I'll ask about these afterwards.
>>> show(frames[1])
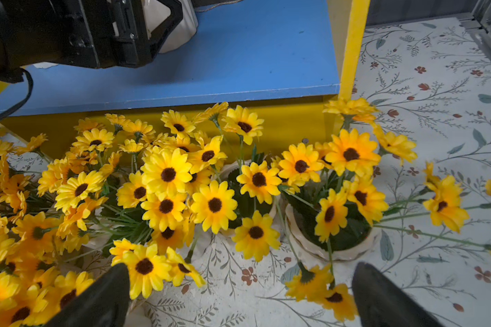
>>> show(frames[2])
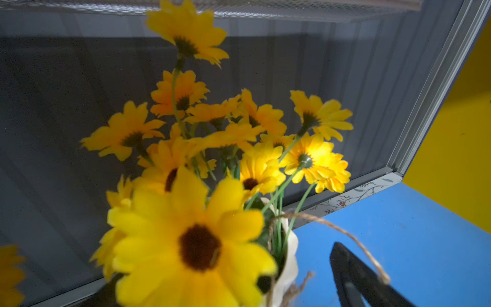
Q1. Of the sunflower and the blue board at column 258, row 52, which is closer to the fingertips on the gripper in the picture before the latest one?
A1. the sunflower

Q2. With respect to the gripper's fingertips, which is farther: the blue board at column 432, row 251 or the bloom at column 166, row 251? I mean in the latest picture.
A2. the blue board

